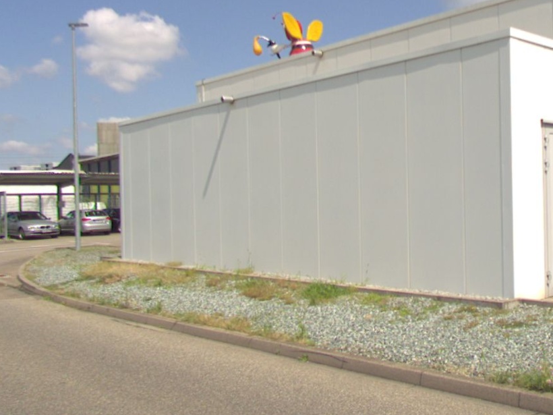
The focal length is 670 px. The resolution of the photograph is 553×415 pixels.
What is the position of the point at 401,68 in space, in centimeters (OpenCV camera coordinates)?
(176, -190, 929)

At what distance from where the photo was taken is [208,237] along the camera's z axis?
1366 centimetres

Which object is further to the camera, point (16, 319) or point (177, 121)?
point (177, 121)

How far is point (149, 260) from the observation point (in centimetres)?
1579

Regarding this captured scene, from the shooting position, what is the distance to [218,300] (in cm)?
1058

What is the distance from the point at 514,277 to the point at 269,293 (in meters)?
3.78

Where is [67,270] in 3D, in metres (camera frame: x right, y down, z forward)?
(-4.98, 1.49, 17.43)

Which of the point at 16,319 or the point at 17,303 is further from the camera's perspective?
the point at 17,303

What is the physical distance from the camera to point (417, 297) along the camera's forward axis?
28.2 ft

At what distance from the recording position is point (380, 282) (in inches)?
383

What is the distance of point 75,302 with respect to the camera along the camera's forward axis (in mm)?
11888

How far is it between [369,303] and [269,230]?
11.2ft

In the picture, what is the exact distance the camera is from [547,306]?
291 inches

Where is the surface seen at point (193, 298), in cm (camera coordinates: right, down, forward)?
(-128, 142, 1117)

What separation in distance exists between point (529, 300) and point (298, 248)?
4354 mm

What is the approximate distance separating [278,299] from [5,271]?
41.2 feet

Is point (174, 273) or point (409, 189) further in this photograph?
point (174, 273)

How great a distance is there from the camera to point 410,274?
9248 millimetres

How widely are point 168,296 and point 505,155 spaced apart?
20.4 feet

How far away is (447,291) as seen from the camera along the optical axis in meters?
8.69

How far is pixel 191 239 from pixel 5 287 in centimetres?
441

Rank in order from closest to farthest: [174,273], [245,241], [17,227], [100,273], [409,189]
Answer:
1. [409,189]
2. [245,241]
3. [174,273]
4. [100,273]
5. [17,227]

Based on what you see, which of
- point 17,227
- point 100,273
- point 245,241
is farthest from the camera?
point 17,227
